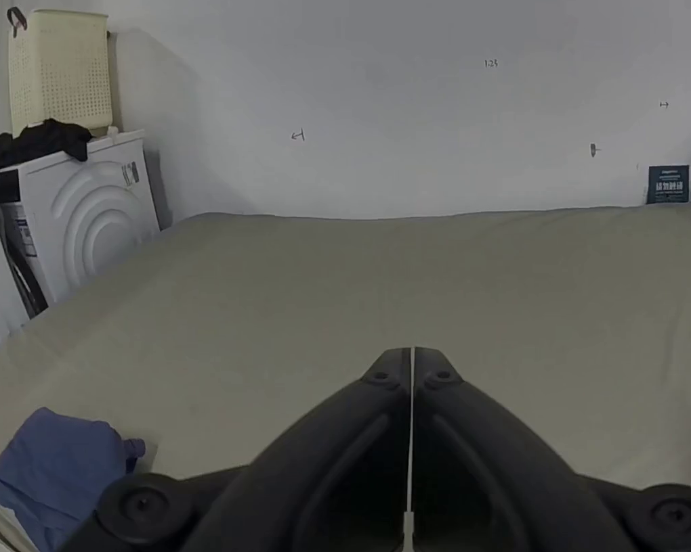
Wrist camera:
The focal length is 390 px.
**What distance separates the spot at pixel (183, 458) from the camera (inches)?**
17.6 inches

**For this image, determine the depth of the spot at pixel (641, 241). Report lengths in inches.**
29.9 inches

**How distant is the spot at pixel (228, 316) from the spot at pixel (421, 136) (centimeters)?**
79.4 centimeters

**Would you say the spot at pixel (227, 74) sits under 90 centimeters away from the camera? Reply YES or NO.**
NO

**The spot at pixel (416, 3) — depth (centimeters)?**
93.6 centimeters

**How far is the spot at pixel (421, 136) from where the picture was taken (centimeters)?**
112.6 centimeters

